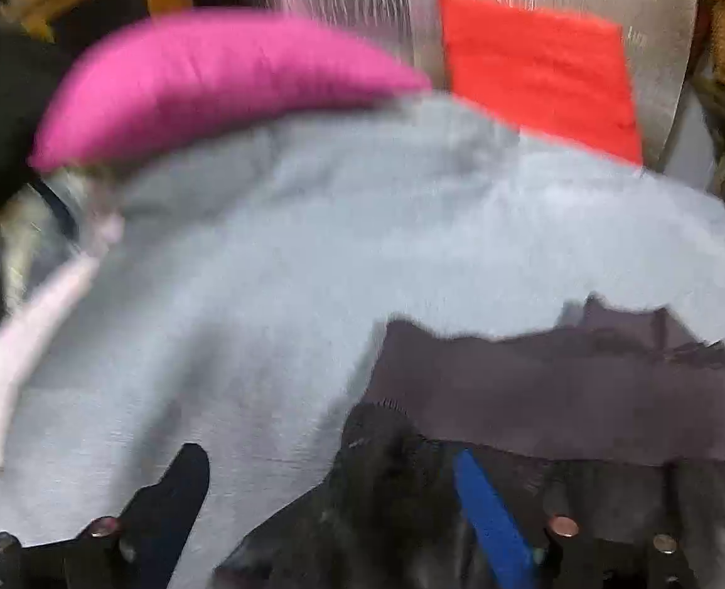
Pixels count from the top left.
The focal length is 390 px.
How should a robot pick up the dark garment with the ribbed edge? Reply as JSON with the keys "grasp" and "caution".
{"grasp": "pinch a fold of the fabric firmly between the fingers", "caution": "lift slowly so the loose fabric does not slip or snag"}
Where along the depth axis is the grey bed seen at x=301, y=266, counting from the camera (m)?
around 0.314 m
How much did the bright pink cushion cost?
The photo can't show what the pink cushion cost.
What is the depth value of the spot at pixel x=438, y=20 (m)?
around 0.610 m
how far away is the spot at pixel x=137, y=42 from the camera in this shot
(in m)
around 0.269 m
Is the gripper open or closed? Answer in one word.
Open
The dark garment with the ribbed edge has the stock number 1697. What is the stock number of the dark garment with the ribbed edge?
The dark garment's stock number is 1697.
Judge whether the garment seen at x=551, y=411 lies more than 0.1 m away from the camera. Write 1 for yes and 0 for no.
1
